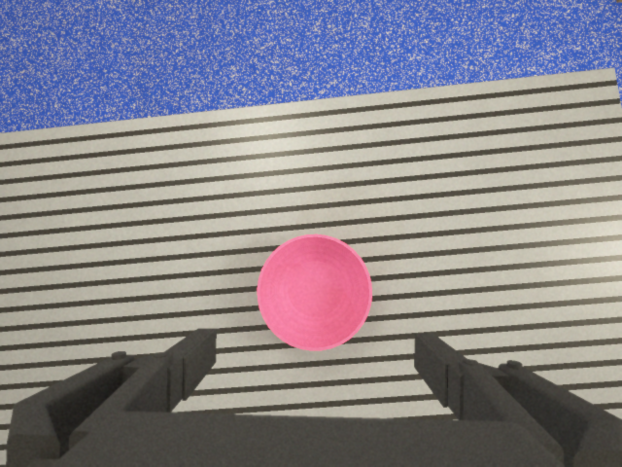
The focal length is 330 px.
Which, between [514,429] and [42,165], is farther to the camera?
[42,165]

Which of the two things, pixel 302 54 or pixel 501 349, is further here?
pixel 302 54

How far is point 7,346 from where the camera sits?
0.381 meters

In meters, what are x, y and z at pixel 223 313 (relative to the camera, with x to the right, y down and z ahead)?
(-0.100, 0.091, 0.373)

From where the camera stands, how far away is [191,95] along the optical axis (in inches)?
47.91

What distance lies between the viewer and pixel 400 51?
1.194 meters

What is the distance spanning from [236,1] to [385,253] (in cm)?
130.4

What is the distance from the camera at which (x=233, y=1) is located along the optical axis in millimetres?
1240

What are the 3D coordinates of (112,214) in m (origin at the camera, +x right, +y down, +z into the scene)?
(-0.236, -0.022, 0.388)

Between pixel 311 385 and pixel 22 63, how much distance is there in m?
1.646

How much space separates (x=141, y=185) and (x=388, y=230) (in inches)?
11.62

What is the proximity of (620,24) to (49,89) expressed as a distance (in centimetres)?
210.8

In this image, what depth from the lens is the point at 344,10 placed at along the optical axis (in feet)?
3.992

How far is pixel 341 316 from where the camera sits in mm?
354

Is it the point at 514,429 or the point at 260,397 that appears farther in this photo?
the point at 260,397

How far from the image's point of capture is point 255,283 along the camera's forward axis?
374 millimetres

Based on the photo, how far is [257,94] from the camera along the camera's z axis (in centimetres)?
120.5
